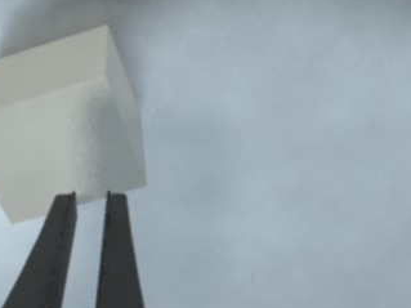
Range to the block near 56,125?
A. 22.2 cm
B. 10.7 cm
B. 10.7 cm
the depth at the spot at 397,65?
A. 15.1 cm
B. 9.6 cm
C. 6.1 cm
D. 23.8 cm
A. 15.1 cm
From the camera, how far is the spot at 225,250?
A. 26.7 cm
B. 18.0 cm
B. 18.0 cm
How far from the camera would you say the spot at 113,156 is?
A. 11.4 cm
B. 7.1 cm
A. 11.4 cm
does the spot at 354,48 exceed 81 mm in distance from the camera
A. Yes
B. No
A. Yes
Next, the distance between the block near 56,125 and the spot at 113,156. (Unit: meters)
0.015 m
